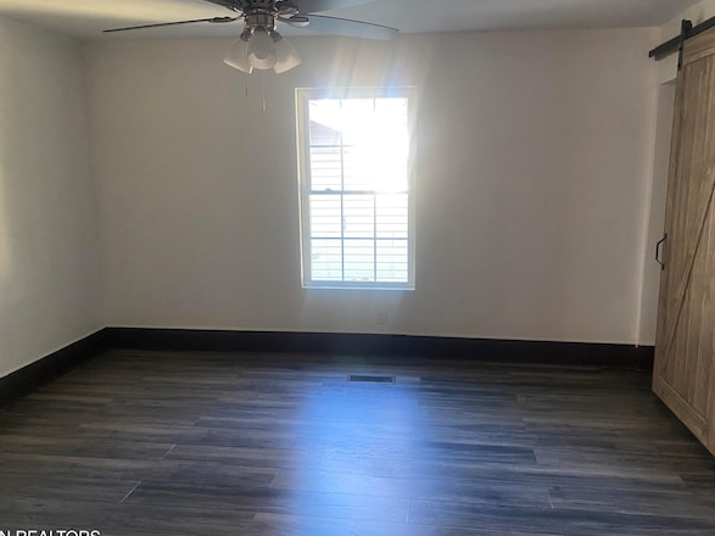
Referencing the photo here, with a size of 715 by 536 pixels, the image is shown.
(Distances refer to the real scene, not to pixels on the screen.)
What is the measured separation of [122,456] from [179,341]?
1829 mm

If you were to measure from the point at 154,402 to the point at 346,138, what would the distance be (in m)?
2.41

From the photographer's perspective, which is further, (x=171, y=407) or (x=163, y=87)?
(x=163, y=87)

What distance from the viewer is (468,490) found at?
2.64 metres

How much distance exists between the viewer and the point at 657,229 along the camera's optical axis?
403 centimetres

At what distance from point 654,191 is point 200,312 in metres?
3.66

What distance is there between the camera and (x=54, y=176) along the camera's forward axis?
4.17 meters

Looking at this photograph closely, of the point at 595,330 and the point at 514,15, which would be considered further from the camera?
the point at 595,330

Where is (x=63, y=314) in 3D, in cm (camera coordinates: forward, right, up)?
(432, -225, -36)

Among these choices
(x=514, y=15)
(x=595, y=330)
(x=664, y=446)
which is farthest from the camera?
(x=595, y=330)

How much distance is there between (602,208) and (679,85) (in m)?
1.00

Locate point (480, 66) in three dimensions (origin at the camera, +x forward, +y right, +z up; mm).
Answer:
(4113, 908, 1487)

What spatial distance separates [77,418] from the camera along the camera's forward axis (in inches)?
137

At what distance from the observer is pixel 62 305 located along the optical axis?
4302 millimetres

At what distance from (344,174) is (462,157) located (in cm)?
94

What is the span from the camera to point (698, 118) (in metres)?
3.13

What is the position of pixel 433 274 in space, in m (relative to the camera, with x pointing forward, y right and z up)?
(4.40, 0.60, -0.05)

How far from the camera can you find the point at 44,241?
4.08m

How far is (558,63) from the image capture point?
4.03 m

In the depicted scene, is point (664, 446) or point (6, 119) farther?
point (6, 119)

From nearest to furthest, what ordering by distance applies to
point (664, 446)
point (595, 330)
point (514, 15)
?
point (664, 446)
point (514, 15)
point (595, 330)

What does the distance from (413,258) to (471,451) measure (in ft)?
5.89

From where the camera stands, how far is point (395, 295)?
177 inches
